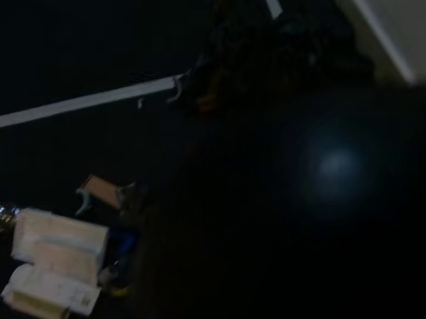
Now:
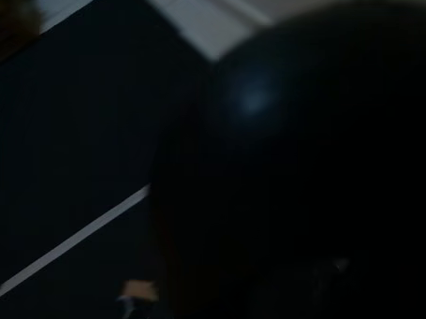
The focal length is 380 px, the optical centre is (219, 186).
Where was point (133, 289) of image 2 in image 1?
[95, 186]
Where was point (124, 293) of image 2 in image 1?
[84, 186]
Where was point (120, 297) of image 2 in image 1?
[79, 190]
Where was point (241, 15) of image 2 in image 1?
out of view
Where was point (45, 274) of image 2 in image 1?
out of view
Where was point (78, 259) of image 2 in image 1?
[42, 134]
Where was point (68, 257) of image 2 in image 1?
[31, 128]
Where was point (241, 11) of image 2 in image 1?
out of view
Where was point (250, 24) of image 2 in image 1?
out of view
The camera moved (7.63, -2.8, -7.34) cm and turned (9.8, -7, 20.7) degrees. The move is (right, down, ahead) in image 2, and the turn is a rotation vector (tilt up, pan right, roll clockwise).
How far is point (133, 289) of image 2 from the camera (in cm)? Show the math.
In image 1: (95, 186)
Lens distortion: small
Without the rotation = (95, 186) rotated by (-9.8, 7, -20.7) degrees = (161, 285)
Parallax in x = 161 - 133 = 28 px
Pixels from centre = 161 - 219 = -58 px
Depth = (focal length · move right - pixels from centre · move ahead) / parallax = (380 · 7.63 - (-58) · (-7.34)) / 28 = (2899.4 - 425.72) / 28 = 2473.68 / 28 = 88.3 cm
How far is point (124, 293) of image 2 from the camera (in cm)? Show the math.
In image 1: (84, 186)
Lens distortion: small
Without the rotation = (84, 186) rotated by (-9.8, 7, -20.7) degrees = (151, 289)
Parallax in x = 151 - 124 = 27 px
Pixels from centre = 151 - 219 = -68 px
Depth = (focal length · move right - pixels from centre · move ahead) / parallax = (380 · 7.63 - (-68) · (-7.34)) / 27 = (2899.4 - 499.12) / 27 = 2400.28 / 27 = 88.9 cm
